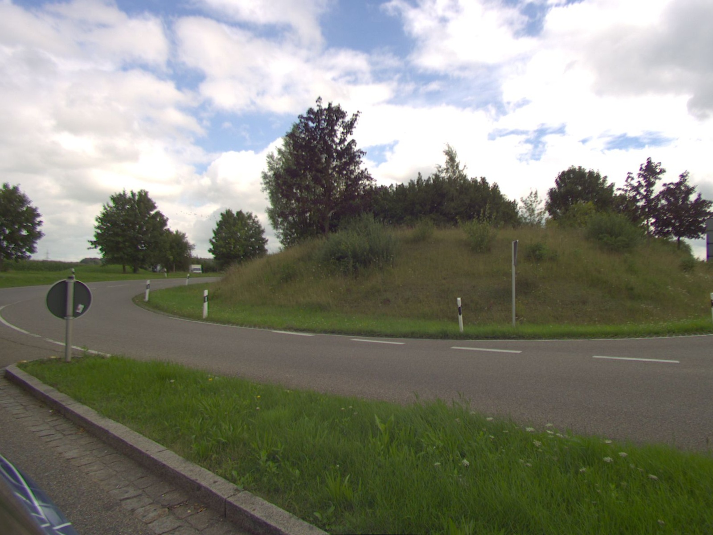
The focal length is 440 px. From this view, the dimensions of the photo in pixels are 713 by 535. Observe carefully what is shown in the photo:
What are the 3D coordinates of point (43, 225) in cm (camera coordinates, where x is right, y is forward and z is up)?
(-3062, 4520, 403)

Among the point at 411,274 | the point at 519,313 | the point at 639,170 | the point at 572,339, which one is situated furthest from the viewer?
the point at 639,170

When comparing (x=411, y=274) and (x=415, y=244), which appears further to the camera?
(x=415, y=244)

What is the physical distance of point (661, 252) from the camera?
2695 centimetres

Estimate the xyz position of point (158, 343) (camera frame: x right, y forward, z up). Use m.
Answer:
(-4.50, 10.38, -1.67)

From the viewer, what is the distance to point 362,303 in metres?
18.2

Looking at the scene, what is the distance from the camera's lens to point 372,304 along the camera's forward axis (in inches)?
704

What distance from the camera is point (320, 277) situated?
69.9 feet

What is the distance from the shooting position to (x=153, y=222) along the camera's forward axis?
6011cm

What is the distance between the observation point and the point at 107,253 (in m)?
57.2

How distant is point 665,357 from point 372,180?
17623mm

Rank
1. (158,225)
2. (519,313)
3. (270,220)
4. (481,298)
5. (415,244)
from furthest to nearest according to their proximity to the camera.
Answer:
(158,225) → (270,220) → (415,244) → (481,298) → (519,313)

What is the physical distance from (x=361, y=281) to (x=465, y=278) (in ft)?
15.0

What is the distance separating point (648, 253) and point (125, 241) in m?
55.9

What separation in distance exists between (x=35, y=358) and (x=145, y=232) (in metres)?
54.8

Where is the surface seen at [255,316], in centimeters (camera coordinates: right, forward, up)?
(-421, 1891, -200)

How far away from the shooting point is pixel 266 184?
33802 mm

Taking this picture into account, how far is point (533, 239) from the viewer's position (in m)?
23.1

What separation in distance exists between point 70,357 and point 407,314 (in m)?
11.2

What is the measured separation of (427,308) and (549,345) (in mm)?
6753

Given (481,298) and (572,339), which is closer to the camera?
(572,339)

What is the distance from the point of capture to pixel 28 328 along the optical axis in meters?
12.6

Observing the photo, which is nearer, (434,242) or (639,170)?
(434,242)
